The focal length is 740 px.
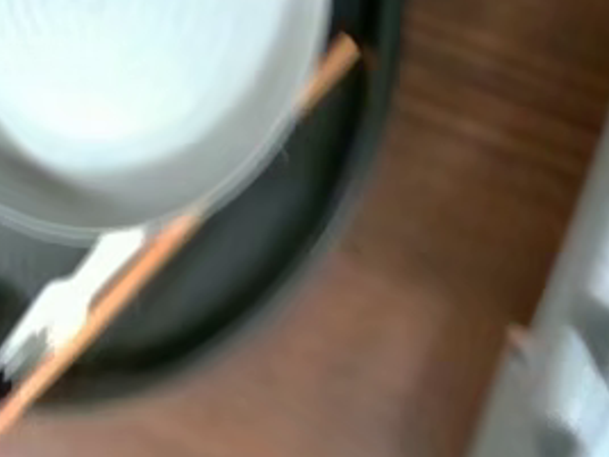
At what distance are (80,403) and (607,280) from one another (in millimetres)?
216

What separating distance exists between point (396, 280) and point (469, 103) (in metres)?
0.073

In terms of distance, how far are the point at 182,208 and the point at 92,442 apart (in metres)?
0.143

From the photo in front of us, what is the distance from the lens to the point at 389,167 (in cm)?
28.0

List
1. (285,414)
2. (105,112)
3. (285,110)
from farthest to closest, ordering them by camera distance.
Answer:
(285,414)
(105,112)
(285,110)

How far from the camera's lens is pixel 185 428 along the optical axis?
336 mm

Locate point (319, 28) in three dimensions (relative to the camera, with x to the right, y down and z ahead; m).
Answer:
(0.005, -0.069, 0.257)

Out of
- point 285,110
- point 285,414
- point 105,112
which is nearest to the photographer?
point 285,110

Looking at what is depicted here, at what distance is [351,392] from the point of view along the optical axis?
31.2 centimetres

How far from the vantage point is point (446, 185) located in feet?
0.910

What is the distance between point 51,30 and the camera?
0.931ft

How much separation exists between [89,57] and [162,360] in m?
0.127

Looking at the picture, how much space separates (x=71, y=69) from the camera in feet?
0.941

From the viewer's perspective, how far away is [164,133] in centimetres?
28.4

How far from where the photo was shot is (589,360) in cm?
21.8

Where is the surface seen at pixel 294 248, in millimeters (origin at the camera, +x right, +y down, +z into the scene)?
(-4, 8, 281)

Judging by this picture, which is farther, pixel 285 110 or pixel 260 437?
pixel 260 437

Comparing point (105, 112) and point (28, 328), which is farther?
point (28, 328)

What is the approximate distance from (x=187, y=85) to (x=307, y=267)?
83mm

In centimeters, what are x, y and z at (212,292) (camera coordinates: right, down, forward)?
(-3.9, 2.6, 30.6)

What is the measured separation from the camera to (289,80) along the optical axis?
0.263 m

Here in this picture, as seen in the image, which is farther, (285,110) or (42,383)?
(42,383)

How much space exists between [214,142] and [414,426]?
0.470ft
